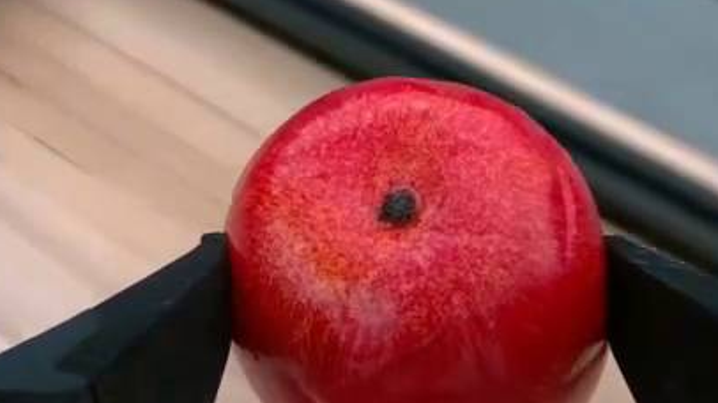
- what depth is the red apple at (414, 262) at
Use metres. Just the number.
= 0.088
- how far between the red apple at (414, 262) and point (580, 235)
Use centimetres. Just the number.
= 2.8
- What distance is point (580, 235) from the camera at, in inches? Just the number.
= 3.7
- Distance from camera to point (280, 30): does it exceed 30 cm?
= No.
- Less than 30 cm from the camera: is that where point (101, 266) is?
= Yes.
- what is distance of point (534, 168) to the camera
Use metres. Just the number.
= 0.095
